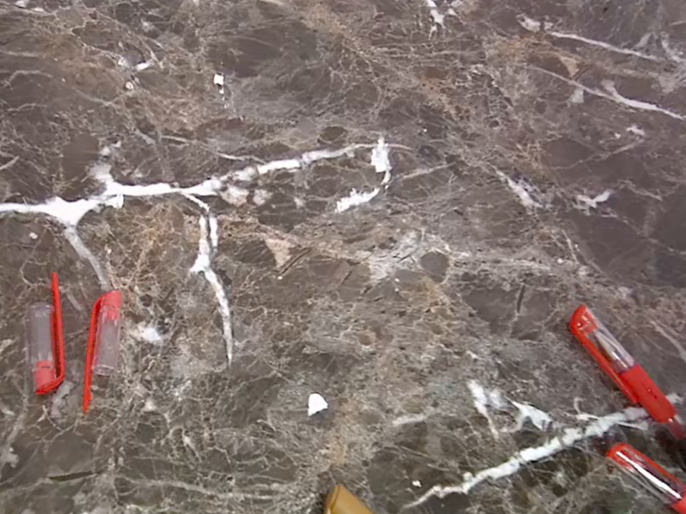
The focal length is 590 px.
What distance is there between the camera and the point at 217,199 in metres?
0.296

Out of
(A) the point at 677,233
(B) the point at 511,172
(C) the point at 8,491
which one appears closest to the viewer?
(C) the point at 8,491

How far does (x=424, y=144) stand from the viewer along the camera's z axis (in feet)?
1.210

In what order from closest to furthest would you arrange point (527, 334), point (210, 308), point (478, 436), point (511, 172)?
point (210, 308)
point (478, 436)
point (527, 334)
point (511, 172)

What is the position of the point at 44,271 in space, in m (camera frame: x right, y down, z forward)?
(-0.133, 0.004, 0.241)

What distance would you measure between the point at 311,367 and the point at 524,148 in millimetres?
198

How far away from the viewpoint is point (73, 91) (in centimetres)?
29.0

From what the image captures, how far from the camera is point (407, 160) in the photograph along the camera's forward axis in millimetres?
357

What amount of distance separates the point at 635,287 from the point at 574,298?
4.3 cm

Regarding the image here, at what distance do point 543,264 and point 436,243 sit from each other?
6.4cm

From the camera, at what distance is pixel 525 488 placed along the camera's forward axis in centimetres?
29.2

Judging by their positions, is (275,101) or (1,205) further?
(275,101)

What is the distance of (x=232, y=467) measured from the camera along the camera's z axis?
23.7cm

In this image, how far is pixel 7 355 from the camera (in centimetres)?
21.7

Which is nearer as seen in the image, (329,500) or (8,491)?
(8,491)

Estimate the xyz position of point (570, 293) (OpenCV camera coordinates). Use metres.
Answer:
(0.117, 0.022, 0.360)

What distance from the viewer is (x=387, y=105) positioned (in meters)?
0.371

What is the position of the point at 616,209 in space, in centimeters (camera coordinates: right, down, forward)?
(15.2, -2.1, 40.4)

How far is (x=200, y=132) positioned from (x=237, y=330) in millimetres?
105

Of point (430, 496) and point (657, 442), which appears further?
point (657, 442)

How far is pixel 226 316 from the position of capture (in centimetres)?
26.8

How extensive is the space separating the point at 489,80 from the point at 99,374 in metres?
0.297

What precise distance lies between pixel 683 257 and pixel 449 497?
0.219 m
